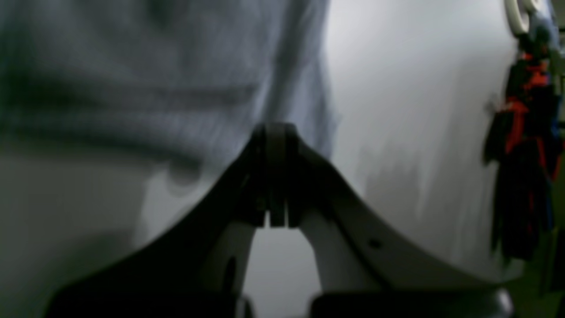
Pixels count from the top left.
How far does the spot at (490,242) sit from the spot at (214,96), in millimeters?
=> 580
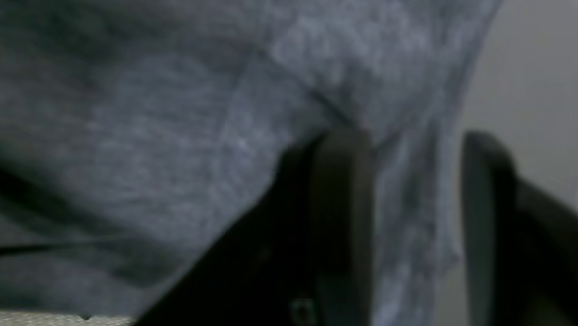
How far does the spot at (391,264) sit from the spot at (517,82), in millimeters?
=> 100
